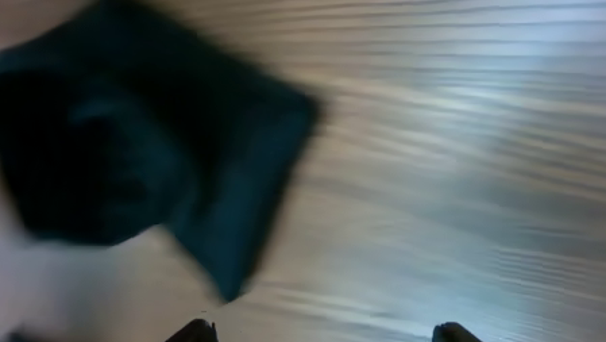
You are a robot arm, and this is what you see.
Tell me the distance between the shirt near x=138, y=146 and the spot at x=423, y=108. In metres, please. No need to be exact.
It's about 0.25 metres.
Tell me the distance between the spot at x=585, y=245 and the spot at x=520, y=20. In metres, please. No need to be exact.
It's about 0.13 metres.
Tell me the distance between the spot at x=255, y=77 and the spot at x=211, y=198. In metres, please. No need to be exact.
It's about 0.11 metres.
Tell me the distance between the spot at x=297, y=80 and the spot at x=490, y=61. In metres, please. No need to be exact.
It's about 0.13 metres.
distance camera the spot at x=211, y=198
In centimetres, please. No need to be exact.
Roughly 38 centimetres from the viewpoint.
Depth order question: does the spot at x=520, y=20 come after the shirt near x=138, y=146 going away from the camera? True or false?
False
